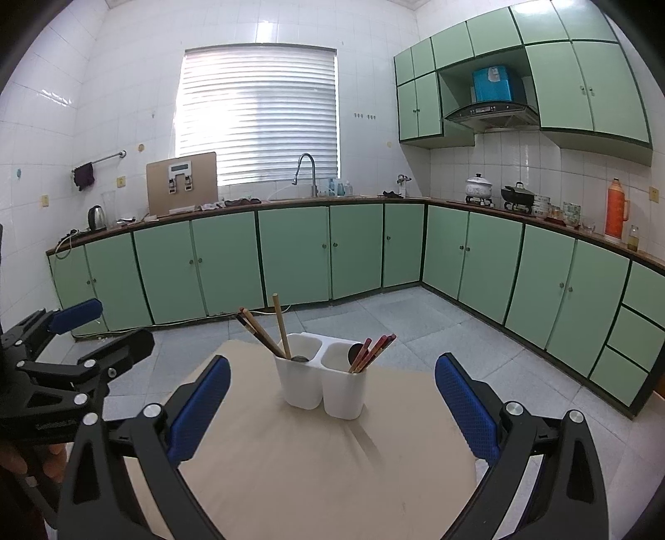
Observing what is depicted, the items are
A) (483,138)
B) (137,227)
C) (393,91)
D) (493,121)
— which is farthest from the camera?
(393,91)

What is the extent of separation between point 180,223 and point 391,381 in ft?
4.880

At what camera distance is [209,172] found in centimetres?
149.8

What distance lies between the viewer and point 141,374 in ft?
3.520

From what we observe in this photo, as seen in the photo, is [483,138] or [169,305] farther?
[483,138]

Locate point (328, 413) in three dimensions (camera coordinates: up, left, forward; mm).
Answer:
(-220, 6, 394)

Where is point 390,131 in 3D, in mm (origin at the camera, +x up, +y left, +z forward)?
(1516, -573, 2177)

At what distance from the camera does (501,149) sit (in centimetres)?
158.9

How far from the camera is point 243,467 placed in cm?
28.7

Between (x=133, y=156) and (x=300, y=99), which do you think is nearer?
(x=133, y=156)

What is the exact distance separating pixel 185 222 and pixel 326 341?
1.397 m

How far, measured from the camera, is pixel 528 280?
1174 mm

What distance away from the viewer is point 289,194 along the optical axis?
2.057m

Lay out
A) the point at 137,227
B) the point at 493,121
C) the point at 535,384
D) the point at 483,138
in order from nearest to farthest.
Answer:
the point at 535,384, the point at 137,227, the point at 493,121, the point at 483,138

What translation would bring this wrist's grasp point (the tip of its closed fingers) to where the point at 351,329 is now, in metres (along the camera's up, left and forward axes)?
(-0.252, -0.120, 1.460)

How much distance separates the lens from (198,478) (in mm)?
252

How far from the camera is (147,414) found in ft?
0.205

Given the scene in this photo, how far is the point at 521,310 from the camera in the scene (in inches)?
49.08

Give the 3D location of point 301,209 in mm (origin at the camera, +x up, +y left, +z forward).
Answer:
(476, 202, 1591)

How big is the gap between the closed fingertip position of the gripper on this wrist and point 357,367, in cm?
21.5

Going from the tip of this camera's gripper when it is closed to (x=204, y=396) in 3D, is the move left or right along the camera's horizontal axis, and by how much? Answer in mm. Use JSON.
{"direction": "left", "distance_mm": 53}

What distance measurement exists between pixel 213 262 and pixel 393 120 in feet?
7.040

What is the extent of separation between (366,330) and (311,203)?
0.886 m

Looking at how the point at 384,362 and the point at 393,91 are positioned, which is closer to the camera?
the point at 384,362

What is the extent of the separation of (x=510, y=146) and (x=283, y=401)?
7.574ft

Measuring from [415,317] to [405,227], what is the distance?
2.399 ft

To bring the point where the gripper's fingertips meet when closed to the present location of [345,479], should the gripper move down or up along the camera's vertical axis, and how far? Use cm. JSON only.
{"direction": "down", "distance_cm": 23.6}
